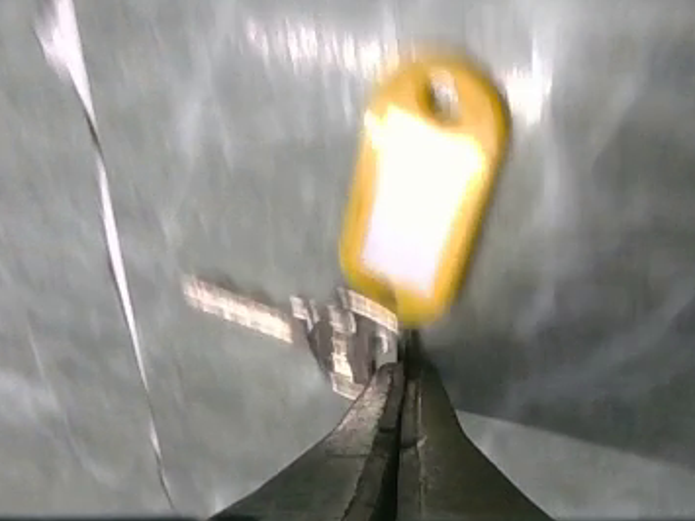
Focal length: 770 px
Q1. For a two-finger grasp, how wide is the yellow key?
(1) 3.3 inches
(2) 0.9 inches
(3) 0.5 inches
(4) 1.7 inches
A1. (2)

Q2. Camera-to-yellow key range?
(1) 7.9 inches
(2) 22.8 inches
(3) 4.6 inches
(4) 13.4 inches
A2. (3)

